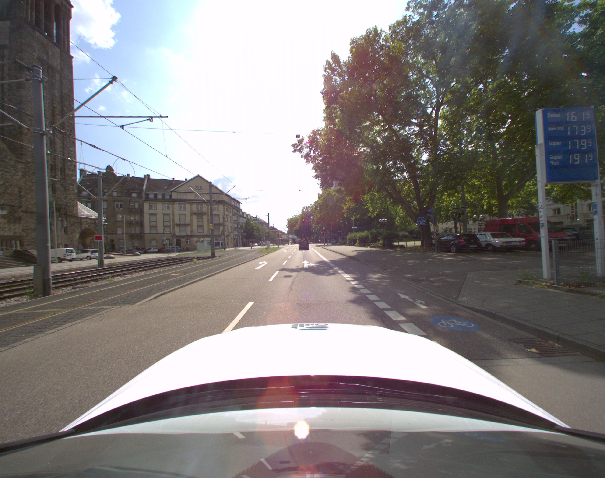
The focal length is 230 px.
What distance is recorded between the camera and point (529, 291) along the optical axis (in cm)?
510

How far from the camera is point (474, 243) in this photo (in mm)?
15351

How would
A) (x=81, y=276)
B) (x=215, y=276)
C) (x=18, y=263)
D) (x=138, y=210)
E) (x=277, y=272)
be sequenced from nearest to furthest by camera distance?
(x=215, y=276), (x=277, y=272), (x=81, y=276), (x=18, y=263), (x=138, y=210)

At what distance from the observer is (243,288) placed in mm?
7203

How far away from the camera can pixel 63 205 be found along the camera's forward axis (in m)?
34.6

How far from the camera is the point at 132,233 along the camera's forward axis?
65.6 metres

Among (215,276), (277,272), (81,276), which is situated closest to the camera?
(215,276)

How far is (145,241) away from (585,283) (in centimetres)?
8179

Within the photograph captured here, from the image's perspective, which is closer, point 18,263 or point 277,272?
point 277,272

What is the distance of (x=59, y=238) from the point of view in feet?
110

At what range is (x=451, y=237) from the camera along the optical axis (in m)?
17.0

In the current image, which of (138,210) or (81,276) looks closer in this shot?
(81,276)

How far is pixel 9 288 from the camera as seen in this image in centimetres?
1030

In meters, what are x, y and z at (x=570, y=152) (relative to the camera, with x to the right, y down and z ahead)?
(6.64, -2.11, 5.71)

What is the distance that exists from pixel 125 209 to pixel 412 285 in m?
80.5

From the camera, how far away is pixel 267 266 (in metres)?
13.7

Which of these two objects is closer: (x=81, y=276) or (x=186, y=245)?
(x=81, y=276)

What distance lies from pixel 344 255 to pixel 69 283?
19.0 meters

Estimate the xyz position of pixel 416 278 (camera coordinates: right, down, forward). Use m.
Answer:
(3.92, 1.44, 8.09)

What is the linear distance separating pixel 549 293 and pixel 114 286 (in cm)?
1266

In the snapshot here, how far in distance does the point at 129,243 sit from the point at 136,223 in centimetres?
585

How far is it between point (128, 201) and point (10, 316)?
76.2 m

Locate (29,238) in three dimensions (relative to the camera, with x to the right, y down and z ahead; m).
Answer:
(-36.88, 0.13, 30.13)
